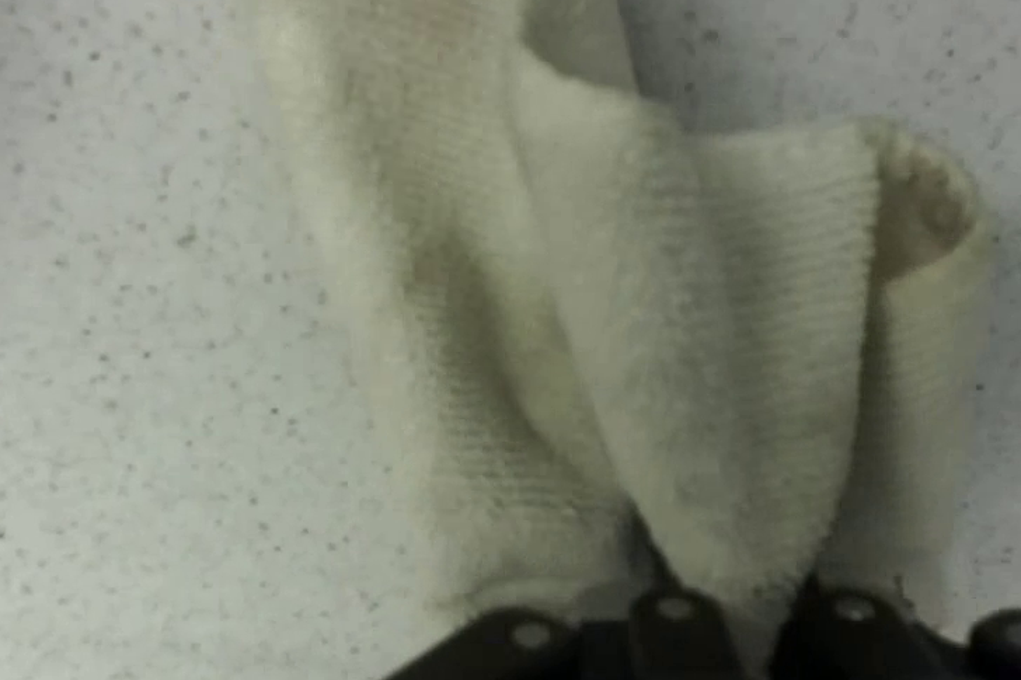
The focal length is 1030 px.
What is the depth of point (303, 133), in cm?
15.6
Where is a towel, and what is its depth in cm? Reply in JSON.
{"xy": [657, 306], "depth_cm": 13.9}
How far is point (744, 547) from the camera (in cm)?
14.9
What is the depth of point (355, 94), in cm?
15.3
